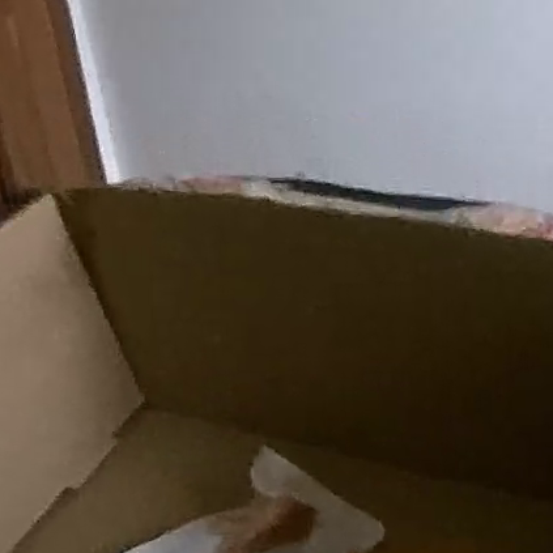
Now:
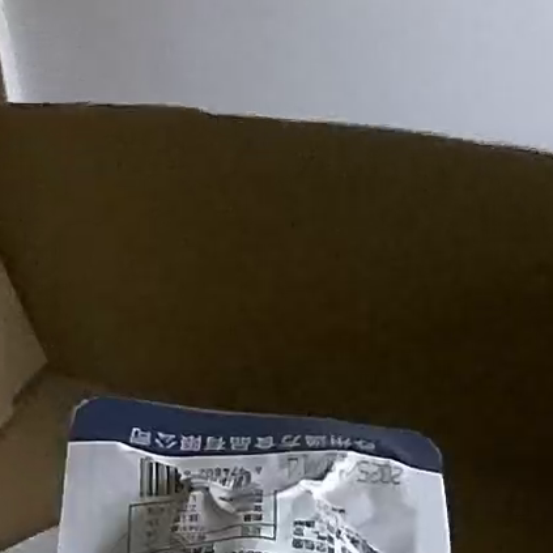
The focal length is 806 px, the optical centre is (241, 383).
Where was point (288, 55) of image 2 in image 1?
[364, 82]
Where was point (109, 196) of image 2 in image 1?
[196, 267]
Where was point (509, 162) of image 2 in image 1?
[520, 250]
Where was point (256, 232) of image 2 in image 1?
[318, 300]
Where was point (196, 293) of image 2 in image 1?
[269, 348]
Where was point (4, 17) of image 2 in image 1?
[87, 44]
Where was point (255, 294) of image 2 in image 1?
[318, 351]
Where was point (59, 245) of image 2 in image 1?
[154, 304]
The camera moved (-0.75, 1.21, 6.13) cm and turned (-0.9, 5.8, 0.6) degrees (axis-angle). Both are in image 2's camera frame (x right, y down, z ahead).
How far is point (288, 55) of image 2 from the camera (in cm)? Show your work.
In image 1: (364, 82)
Lens distortion: too large to triangulate
Depth by eye ≈ 176.9 cm
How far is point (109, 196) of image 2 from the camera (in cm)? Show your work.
In image 1: (196, 267)
Lens distortion: too large to triangulate
Depth by eye ≈ 29.0 cm
